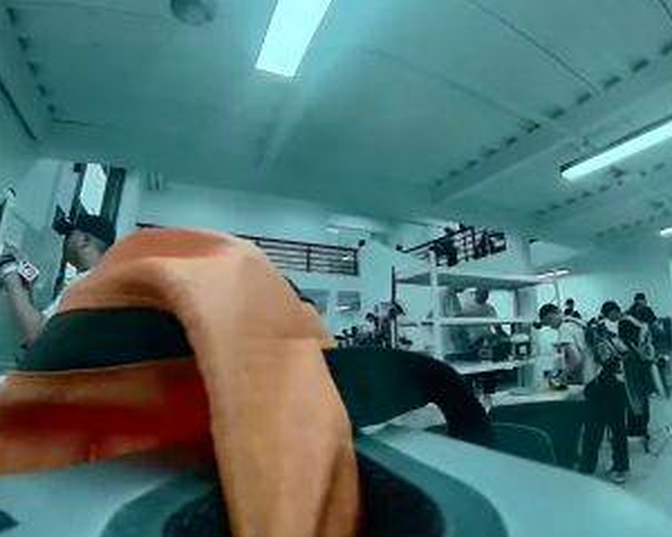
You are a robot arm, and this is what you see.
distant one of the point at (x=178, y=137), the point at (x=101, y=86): The point at (x=178, y=137).
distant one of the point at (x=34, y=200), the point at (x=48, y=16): The point at (x=34, y=200).
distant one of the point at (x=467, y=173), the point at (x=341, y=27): The point at (x=467, y=173).
